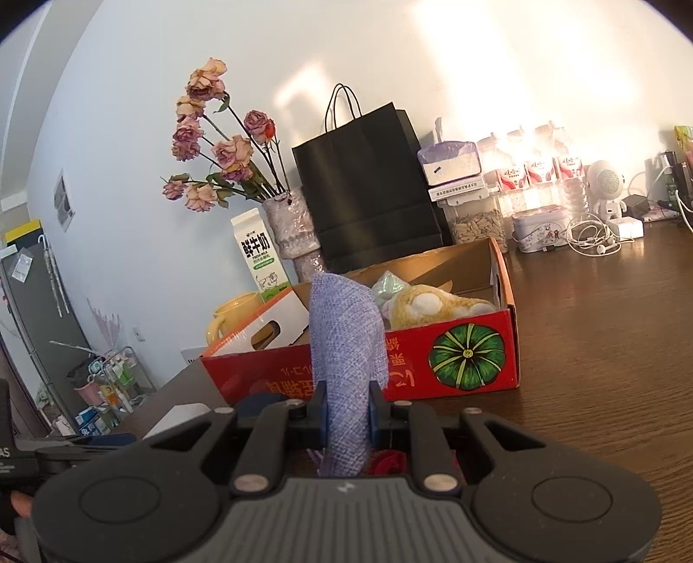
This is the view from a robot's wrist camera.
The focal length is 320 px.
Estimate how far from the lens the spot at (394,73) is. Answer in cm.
Depth: 55.3 centimetres.
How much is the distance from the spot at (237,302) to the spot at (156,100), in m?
About 0.913 metres.
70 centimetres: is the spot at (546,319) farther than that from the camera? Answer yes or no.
no
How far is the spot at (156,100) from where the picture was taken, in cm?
Estimated at 82.3 centimetres.
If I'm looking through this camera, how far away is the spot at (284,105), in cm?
It's about 68.0 centimetres away.
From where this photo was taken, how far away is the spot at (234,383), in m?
I'd say 0.339 metres.
